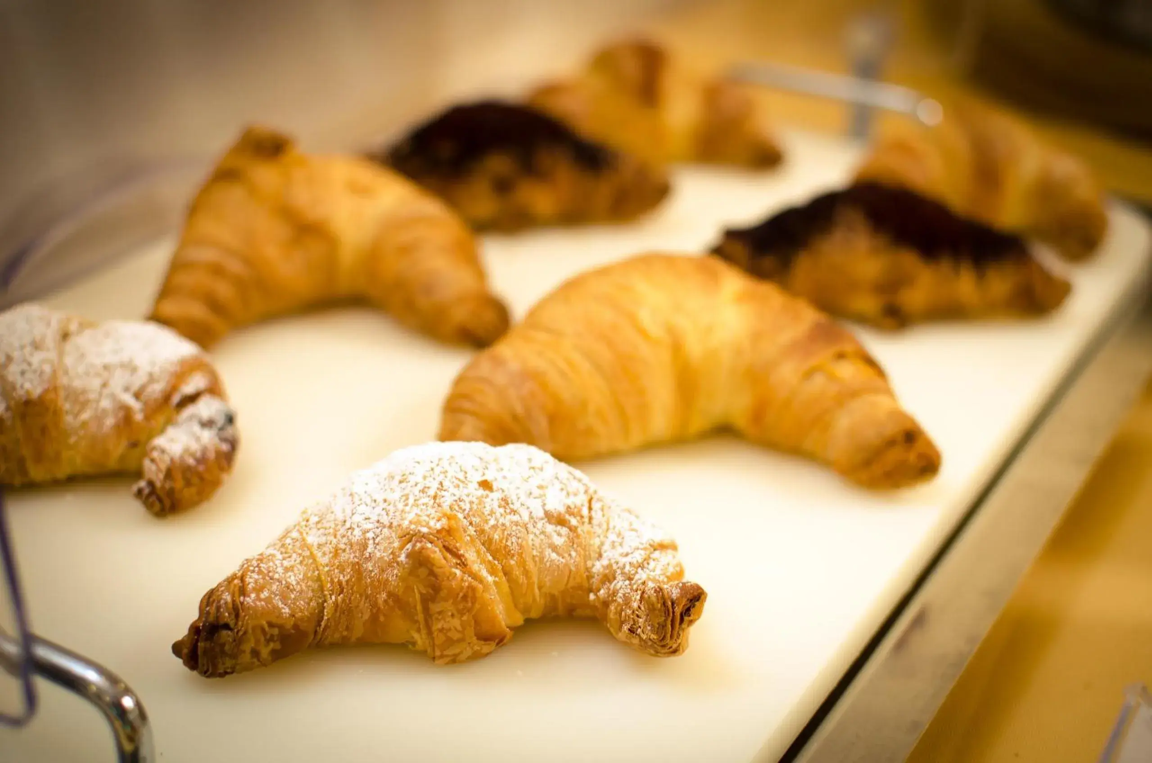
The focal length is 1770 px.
- What would the chocolate-topped pastry near <893, 258> measure tip to tip in millimetres? Just the number.
= 130
- Guess how far the chocolate-topped pastry near <893, 258> is from the lens. [millimetres] Just the number.
= 654
